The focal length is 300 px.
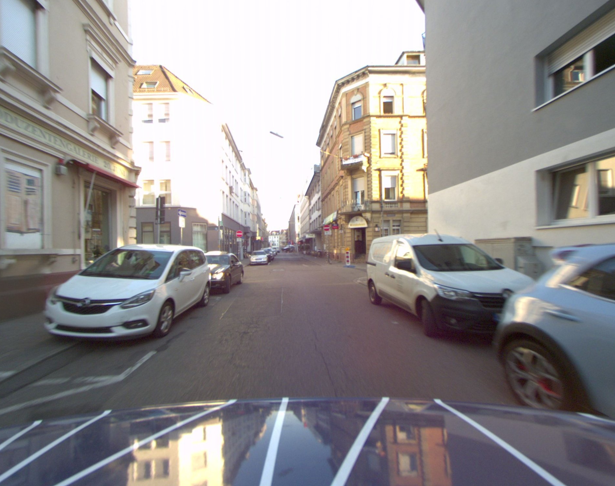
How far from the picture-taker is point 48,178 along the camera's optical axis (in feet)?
23.3

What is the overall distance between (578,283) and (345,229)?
25103 millimetres

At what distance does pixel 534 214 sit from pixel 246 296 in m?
8.24

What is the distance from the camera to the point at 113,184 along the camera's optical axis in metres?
9.70

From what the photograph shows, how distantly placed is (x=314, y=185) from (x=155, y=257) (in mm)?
47707

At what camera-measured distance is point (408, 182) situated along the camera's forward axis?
26.1m

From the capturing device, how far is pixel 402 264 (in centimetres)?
623

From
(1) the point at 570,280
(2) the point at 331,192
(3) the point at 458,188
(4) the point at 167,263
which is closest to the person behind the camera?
(1) the point at 570,280

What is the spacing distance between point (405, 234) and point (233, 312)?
21257mm

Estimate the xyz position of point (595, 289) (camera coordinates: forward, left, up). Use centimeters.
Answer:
(243, -219, -36)

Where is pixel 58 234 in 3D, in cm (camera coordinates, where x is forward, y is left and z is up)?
(736, 663, 22)

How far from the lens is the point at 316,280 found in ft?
46.5

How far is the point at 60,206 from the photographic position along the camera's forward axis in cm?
749

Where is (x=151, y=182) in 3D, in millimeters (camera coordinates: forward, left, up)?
(24345, 13402, 5128)

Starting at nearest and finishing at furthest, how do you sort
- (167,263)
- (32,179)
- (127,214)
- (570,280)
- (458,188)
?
(570,280)
(167,263)
(32,179)
(458,188)
(127,214)

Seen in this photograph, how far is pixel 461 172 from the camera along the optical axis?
392 inches

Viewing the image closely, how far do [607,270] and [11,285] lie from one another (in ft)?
29.1

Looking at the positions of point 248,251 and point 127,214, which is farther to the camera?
point 248,251

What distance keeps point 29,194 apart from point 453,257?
32.4 feet

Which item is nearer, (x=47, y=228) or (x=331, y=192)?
(x=47, y=228)

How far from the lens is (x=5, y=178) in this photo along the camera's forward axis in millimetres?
6000

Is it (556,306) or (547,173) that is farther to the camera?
(547,173)

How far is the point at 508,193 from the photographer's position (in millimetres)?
8043
